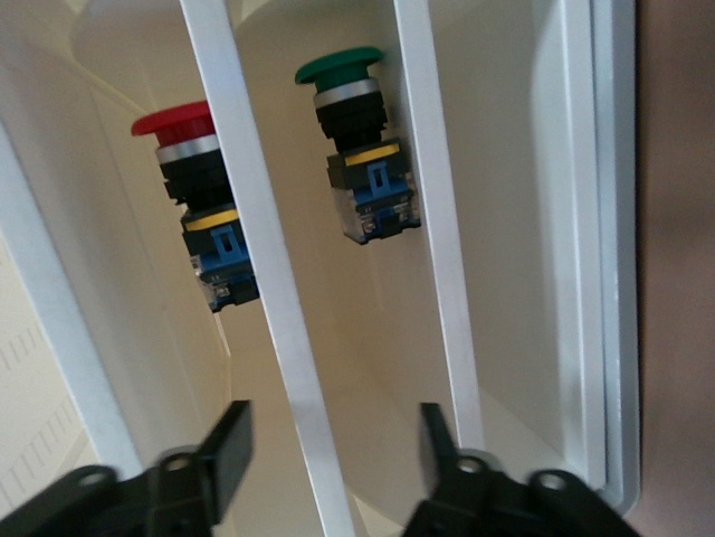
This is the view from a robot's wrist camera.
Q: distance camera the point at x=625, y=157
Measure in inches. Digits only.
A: 7.1
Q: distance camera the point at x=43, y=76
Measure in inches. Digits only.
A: 6.0
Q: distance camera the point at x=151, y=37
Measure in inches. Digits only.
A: 7.0
